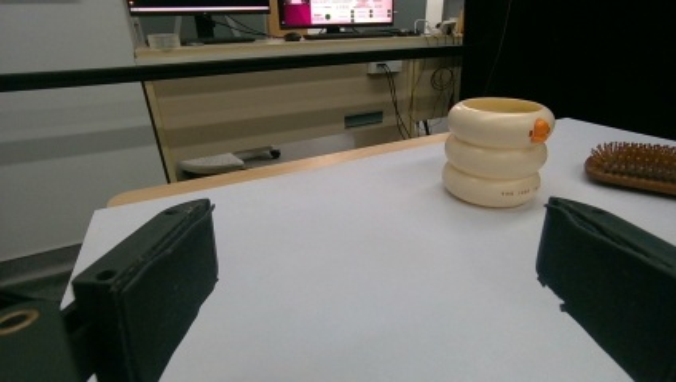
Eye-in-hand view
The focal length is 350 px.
[INFO] required jaw opening for the cup: 9.8 centimetres.
[INFO] the cup distance from viewpoint: 33.5 centimetres.
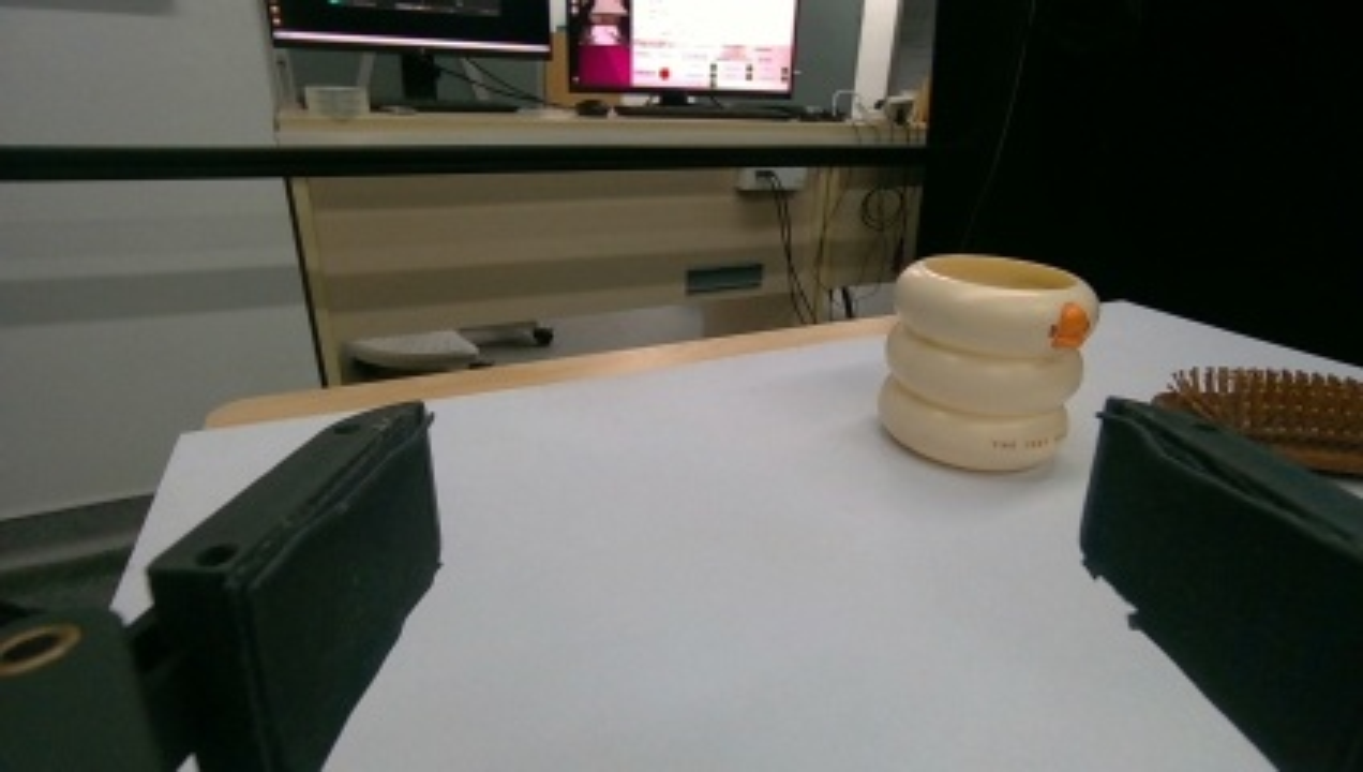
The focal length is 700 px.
[INFO] required jaw opening for the pot: 10.0 centimetres.
[INFO] the pot distance from viewpoint: 34.8 centimetres.
